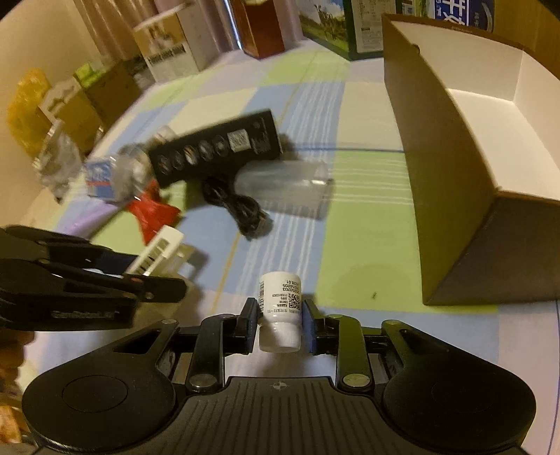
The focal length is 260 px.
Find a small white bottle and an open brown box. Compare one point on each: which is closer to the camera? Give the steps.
Small white bottle: pixel (280, 315), depth ≈ 12.4 cm
Open brown box: pixel (455, 147), depth ≈ 10.0 cm
Compare the depths: 10.0 < 12.4
Closer to the camera: open brown box
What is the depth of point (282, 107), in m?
0.331
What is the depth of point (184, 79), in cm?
50.9
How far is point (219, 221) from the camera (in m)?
0.244
